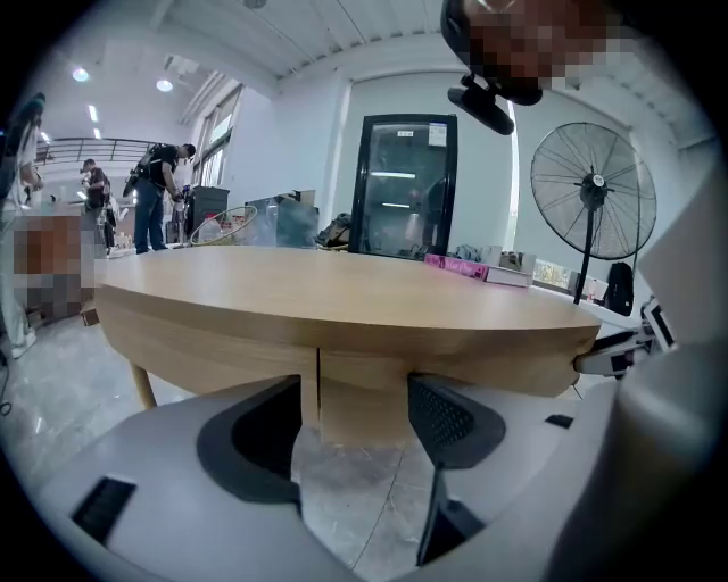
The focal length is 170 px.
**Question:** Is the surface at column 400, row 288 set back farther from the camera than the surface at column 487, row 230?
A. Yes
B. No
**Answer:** B

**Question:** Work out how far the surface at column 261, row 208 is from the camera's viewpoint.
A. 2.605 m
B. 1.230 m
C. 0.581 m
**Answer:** B

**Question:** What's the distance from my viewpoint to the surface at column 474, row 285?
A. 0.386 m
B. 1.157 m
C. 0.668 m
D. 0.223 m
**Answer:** D

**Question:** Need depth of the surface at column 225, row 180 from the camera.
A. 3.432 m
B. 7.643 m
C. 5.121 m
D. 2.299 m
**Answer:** D

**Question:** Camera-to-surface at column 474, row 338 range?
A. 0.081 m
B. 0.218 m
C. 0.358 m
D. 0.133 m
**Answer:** A

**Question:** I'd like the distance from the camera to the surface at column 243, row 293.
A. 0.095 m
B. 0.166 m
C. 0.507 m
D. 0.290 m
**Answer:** A

